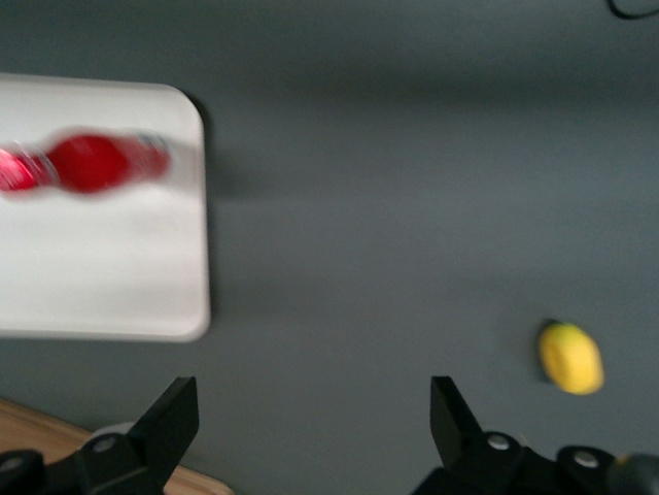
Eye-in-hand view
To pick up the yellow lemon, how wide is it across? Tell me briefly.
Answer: Probably around 6cm.
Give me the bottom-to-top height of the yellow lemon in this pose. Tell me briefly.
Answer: I'd say 5cm.
